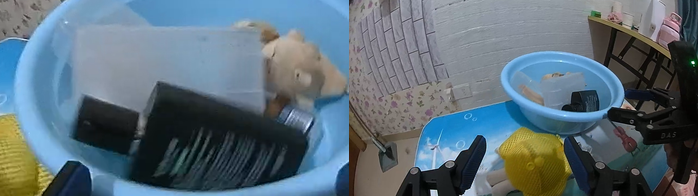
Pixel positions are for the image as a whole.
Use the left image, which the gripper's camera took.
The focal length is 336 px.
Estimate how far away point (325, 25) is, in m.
0.25
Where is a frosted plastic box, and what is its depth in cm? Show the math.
Location: (169, 58)
Endpoints: (72, 68), (264, 68)
Size in pixels = 264 − 72 = 192 px
True size ≈ 11.5 cm
Distance from the camera = focal length × true size / size in pixels = 336 × 11.5 / 192 = 20.1 cm
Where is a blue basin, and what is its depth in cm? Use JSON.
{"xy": [218, 193], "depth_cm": 11.7}
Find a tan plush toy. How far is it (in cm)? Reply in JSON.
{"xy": [305, 66], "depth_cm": 22.9}
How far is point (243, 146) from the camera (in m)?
0.17
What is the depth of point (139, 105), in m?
0.19
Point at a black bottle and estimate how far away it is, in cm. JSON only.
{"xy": [218, 144], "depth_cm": 16.8}
